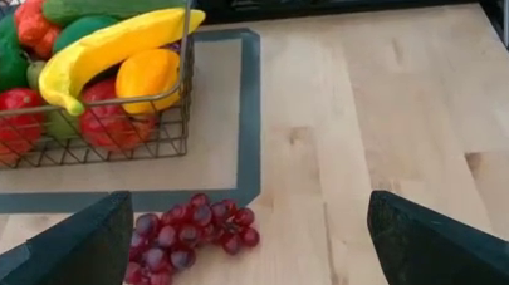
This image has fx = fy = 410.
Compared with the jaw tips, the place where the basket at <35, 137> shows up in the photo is higher.
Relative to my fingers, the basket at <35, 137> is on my left.
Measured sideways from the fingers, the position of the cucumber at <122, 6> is 10.9 cm left.
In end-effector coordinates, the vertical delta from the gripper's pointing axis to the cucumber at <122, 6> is 4.3 cm up.
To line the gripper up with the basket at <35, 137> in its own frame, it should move 20.2 cm left and 8.9 cm down.
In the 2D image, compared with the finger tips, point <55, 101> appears higher.
